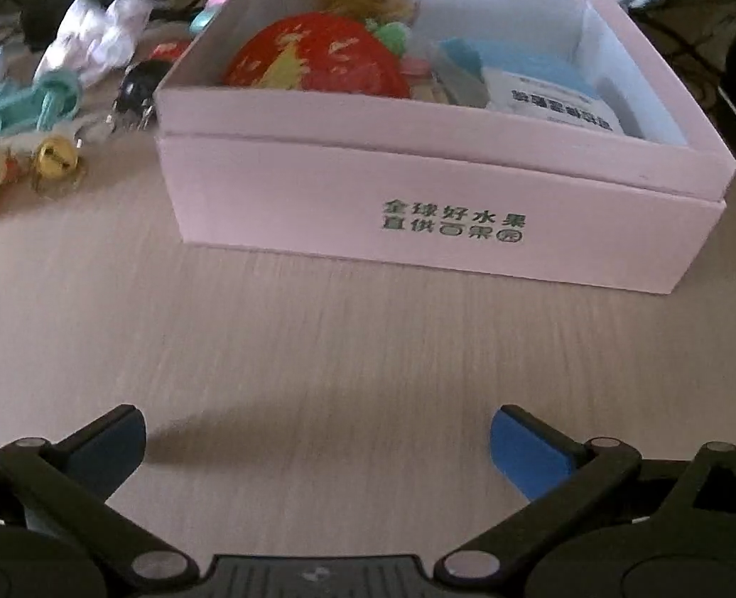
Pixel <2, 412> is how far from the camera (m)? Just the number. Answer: 0.152
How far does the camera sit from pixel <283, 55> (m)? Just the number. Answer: 0.165
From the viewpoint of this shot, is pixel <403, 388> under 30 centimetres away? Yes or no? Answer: Yes
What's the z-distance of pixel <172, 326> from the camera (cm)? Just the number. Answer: 18.1
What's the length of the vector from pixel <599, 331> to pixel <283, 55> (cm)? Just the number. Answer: 15.3
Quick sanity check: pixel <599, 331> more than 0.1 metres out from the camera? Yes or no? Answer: Yes
